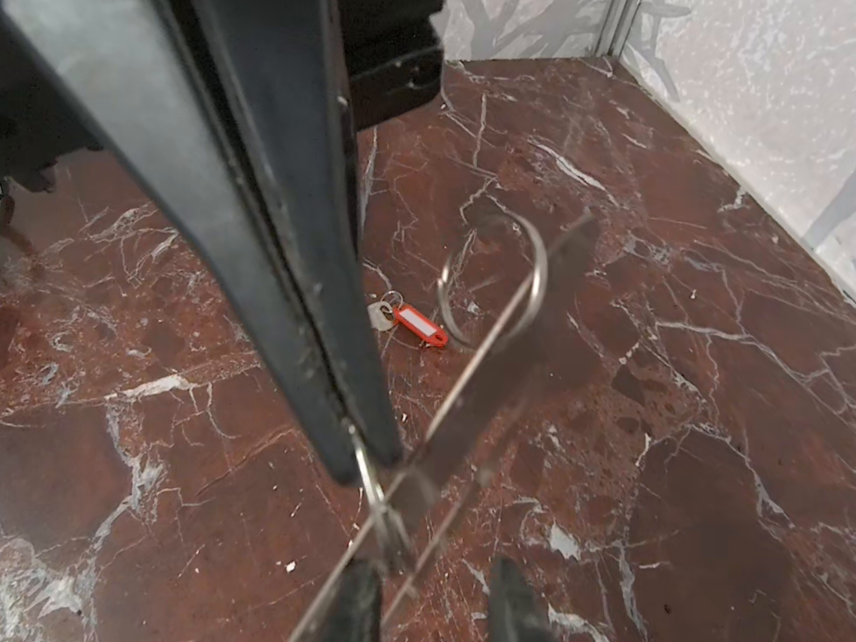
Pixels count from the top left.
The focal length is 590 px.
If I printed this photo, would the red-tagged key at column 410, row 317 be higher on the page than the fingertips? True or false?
True
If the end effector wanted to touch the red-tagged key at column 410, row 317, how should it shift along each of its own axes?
0.8 cm left, then 15.7 cm down, then 31.4 cm forward
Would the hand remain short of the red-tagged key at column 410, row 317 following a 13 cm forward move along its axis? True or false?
True
